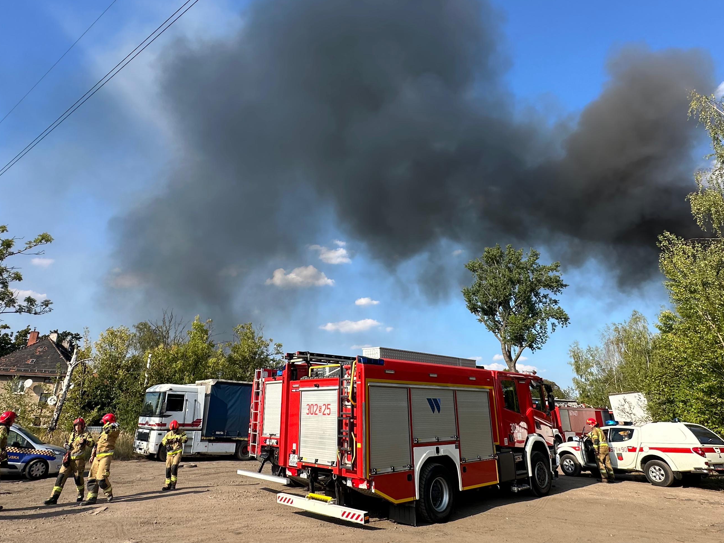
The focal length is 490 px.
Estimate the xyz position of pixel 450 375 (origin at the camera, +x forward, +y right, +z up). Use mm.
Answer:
(10434, 1828, -2171)

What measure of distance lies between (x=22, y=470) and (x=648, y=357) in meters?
36.7

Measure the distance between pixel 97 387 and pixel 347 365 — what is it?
2278cm

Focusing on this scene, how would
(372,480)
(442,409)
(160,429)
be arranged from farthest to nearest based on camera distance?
1. (160,429)
2. (442,409)
3. (372,480)

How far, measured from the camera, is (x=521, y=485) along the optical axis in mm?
12039

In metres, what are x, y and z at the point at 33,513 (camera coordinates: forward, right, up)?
(9.03, -6.25, -4.57)

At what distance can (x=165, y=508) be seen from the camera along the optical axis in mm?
9767

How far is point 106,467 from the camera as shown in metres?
10.1

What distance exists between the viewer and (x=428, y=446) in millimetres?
9393

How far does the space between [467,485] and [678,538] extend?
353cm

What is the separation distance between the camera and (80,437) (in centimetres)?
982

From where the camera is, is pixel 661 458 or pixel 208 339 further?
pixel 208 339

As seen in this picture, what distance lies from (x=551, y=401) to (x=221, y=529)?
9.06 metres

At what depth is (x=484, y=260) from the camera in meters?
35.9

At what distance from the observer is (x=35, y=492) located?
1151 cm

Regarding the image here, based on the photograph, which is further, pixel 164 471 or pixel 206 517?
pixel 164 471

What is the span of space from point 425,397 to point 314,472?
257cm

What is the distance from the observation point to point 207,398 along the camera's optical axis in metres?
19.8

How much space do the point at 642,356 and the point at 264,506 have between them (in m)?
35.6

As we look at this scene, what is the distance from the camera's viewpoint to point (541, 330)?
35.0 metres

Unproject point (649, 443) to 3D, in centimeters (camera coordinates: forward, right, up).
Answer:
(1513, 847, -509)

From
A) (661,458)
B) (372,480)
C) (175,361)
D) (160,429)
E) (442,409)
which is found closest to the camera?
(372,480)
